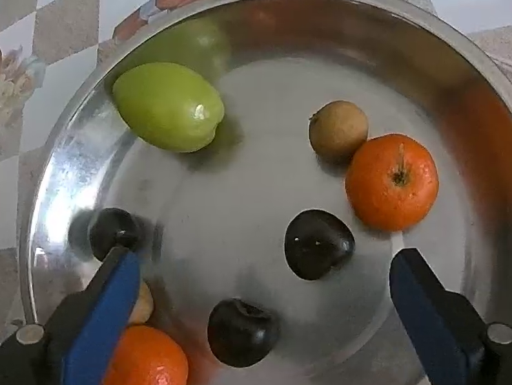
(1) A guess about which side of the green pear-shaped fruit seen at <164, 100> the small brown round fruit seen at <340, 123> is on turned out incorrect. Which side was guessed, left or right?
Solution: Left
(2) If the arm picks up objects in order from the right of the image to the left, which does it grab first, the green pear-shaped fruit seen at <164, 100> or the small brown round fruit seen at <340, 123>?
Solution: The small brown round fruit
